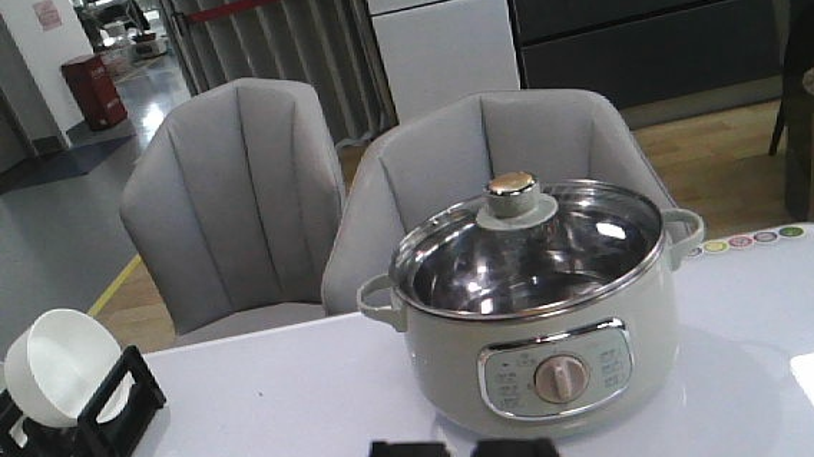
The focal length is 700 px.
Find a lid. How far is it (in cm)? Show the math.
Position in the image: (518, 251)
Endpoints: (399, 245), (661, 245)
Apparent size = 661 - 399 = 262 px
Actual size: about 23.5 cm
Distance = focal length * actual size / apparent size = 700 * 23.5 / 262 = 62.8 cm
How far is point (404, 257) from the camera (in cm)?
63.9
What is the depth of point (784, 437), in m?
0.556
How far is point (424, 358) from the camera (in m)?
0.588
